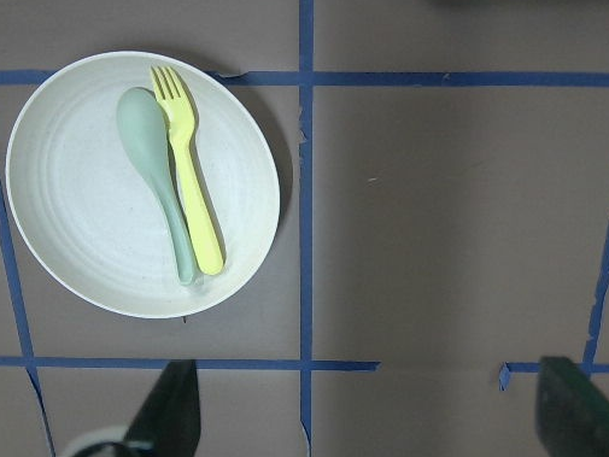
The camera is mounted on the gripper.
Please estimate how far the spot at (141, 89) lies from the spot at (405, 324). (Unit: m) 0.275 meters.
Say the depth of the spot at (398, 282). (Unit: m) 0.455 meters.
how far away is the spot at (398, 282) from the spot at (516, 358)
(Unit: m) 0.124 meters.
